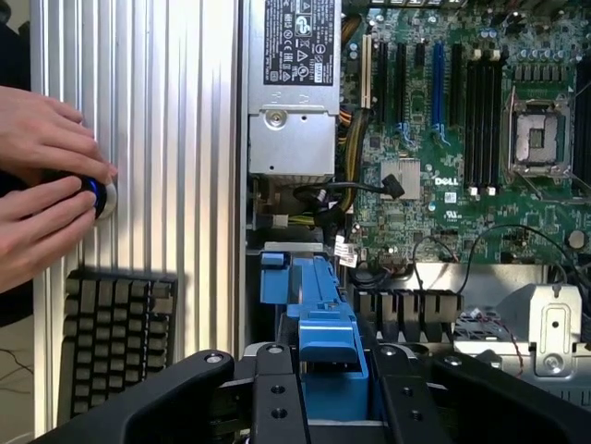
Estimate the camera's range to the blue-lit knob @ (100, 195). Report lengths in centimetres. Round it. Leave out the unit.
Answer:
41
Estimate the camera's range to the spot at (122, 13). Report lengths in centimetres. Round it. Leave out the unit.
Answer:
42
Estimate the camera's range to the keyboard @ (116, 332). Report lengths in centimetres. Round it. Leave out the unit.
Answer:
41
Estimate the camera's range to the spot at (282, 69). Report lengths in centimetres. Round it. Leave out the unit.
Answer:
26
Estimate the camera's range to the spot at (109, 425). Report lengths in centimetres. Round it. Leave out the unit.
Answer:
8
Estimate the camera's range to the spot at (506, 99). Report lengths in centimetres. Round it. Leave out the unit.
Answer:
41
